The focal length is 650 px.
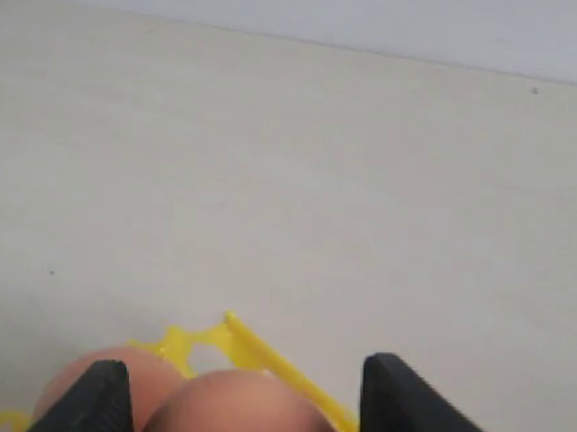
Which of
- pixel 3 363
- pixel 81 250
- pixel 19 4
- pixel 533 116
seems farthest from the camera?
pixel 19 4

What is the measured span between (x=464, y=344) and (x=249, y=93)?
0.692 feet

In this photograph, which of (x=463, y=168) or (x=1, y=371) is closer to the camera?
(x=1, y=371)

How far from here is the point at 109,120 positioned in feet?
1.26

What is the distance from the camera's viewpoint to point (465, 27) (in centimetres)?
36.4

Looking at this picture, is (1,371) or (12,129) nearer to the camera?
(1,371)

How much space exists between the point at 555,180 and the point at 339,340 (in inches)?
5.05

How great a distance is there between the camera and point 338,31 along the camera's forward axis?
0.41 m

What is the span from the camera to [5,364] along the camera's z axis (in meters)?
0.25

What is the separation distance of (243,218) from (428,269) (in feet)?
0.28

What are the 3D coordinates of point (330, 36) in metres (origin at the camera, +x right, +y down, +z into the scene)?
(0.026, -0.112, 0.415)

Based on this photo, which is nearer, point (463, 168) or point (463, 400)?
point (463, 400)

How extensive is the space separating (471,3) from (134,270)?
223 mm

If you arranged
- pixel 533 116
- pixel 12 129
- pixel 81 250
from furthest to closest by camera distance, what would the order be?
pixel 12 129 > pixel 533 116 > pixel 81 250

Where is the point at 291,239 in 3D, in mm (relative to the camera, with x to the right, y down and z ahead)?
(1, 10, 287)

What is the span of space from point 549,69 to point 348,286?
178 mm

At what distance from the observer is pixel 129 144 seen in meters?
0.36

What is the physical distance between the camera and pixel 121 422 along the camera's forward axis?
0.350 ft

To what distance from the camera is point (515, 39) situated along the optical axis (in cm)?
35.5

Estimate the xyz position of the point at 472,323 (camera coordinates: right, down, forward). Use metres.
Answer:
(0.066, 0.039, 0.243)

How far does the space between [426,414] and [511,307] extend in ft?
0.54

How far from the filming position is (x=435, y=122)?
1.126 ft

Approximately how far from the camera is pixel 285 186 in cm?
31.7
